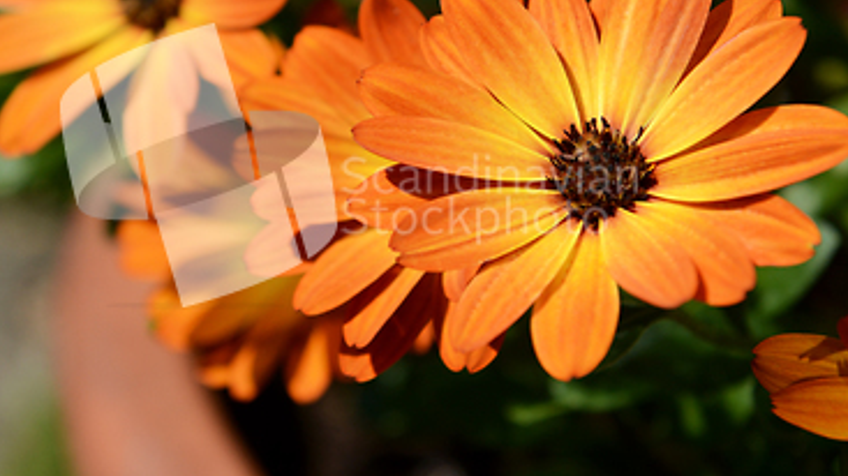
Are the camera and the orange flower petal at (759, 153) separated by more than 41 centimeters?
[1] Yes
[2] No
[2] No
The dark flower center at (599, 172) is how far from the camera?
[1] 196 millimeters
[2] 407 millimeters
[1] 196 millimeters
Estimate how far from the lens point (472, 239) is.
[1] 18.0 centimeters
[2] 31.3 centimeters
[1] 18.0 centimeters
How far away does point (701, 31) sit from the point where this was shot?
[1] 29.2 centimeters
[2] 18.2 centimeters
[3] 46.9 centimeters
[2] 18.2 centimeters
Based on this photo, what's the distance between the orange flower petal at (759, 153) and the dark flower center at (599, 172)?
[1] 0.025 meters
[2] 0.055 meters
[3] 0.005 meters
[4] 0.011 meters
[1] 0.025 meters
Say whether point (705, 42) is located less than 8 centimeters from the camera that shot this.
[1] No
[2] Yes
[1] No
